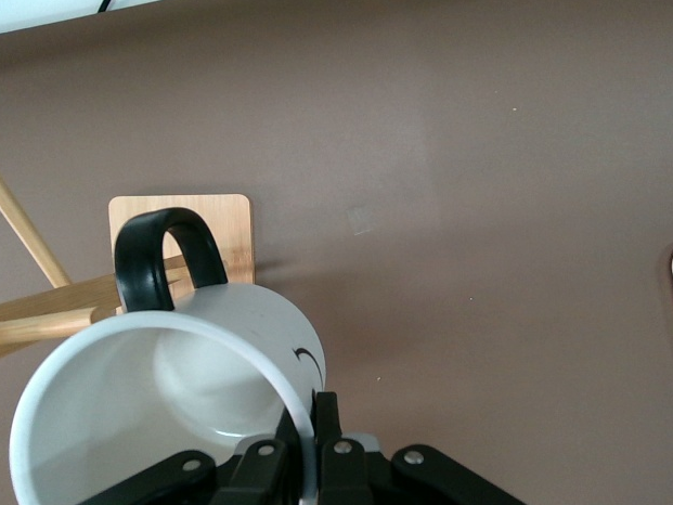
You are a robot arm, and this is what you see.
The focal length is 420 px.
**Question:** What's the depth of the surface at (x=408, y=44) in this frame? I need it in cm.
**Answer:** About 47.4 cm.

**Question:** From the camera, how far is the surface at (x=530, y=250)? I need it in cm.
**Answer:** Approximately 49.1 cm.

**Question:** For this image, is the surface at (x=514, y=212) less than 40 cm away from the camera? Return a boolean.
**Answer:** False

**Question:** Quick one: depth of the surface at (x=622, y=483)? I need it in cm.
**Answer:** Looks like 51.0 cm.

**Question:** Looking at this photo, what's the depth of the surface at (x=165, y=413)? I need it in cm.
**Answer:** It's roughly 19.2 cm from the lens.

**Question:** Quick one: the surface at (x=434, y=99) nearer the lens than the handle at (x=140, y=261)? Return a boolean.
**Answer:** False

